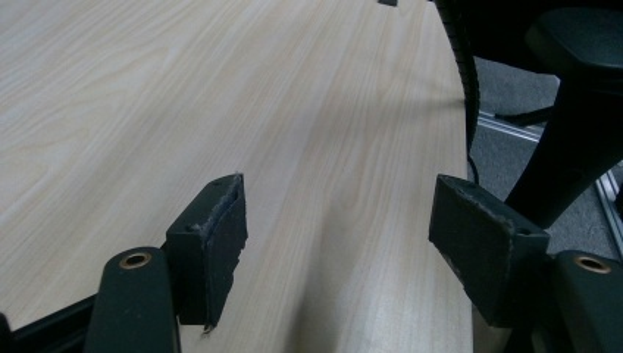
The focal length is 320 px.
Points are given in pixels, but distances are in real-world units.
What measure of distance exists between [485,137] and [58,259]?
4.503ft

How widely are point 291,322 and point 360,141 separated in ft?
0.40

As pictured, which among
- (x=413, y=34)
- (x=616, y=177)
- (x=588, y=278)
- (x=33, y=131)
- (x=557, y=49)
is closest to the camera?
(x=588, y=278)

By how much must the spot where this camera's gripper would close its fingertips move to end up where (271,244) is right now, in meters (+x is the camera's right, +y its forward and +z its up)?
(-0.030, 0.048, -0.027)

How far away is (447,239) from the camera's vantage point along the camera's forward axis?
0.322ft

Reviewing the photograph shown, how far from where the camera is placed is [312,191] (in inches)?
7.23

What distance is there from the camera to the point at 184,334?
0.13m

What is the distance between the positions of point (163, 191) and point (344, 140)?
0.11m

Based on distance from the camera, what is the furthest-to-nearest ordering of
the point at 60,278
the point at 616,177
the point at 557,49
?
the point at 616,177 → the point at 557,49 → the point at 60,278

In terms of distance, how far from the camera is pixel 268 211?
173mm

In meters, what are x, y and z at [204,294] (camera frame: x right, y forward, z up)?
(-0.024, 0.070, -0.026)

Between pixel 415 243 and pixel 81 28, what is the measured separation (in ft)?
0.95

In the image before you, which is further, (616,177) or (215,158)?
(616,177)

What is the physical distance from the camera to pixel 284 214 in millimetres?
173

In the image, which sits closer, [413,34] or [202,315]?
[202,315]

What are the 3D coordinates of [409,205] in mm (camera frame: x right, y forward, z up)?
(57, 187, -17)

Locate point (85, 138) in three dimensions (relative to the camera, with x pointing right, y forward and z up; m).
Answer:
(-0.132, 0.185, 0.022)

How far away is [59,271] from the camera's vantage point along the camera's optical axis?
0.14 meters

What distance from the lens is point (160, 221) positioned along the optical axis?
0.528 feet

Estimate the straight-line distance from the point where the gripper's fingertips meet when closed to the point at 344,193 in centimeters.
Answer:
7.3

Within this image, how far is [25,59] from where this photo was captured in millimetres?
218

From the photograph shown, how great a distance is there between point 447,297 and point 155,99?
211 millimetres

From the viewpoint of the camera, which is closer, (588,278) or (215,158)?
(588,278)

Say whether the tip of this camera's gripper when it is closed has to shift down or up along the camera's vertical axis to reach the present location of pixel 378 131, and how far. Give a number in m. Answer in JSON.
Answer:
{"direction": "up", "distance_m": 0.039}

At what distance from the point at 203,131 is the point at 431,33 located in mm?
246

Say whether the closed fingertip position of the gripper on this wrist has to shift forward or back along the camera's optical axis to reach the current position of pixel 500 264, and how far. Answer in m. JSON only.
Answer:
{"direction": "back", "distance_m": 0.040}

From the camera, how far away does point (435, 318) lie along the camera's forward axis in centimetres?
15.0
